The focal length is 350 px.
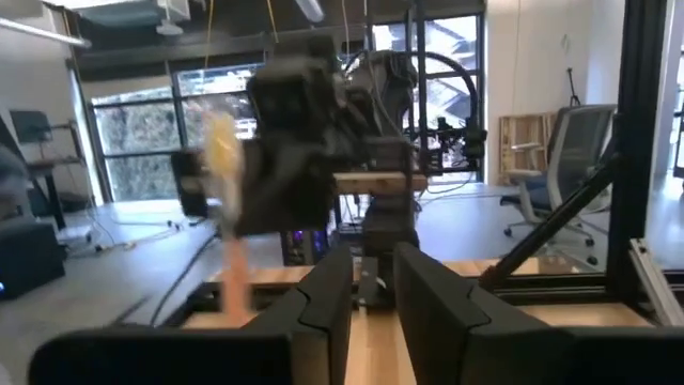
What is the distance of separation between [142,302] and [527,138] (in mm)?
4292

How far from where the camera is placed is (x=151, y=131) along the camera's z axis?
470.1 cm

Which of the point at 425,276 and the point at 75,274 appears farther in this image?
the point at 75,274

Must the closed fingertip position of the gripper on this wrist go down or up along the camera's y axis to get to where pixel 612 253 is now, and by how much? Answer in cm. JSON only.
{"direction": "down", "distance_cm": 7.2}

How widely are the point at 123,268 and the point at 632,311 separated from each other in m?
3.530

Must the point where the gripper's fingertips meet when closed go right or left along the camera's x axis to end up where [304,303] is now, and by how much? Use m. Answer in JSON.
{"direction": "left", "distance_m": 0.018}

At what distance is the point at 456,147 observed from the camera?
6.471ft

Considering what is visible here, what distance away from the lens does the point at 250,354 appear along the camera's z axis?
0.115ft

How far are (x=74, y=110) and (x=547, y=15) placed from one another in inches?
236.39

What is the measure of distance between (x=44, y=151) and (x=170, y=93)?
5.234 feet

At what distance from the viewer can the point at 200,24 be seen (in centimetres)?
427.8

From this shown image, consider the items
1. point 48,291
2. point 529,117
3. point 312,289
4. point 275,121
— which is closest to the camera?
point 312,289

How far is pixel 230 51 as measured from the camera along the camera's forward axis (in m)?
4.299

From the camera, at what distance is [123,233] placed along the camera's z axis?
390.7 cm

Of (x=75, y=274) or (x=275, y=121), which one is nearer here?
(x=275, y=121)

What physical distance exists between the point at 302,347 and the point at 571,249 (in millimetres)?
3050

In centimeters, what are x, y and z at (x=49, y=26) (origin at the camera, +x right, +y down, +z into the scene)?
(-358.4, -206.2, 416.8)

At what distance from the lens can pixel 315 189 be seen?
236 mm

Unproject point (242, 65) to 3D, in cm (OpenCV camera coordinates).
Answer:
(-128.4, -163.3, 433.2)

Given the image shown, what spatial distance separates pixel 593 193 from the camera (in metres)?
0.507

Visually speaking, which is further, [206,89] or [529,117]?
[206,89]

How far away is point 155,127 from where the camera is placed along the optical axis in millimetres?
4682

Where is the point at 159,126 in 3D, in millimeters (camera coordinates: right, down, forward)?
(-2507, -937, 4673)

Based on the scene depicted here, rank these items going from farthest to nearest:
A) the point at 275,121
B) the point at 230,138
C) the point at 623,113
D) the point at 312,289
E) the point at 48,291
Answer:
the point at 48,291
the point at 623,113
the point at 275,121
the point at 230,138
the point at 312,289

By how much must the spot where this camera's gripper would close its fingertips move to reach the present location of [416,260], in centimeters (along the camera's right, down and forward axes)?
(0.9, -0.2, -2.0)

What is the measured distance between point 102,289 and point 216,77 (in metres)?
2.869

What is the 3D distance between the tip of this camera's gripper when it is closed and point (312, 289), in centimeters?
4.1
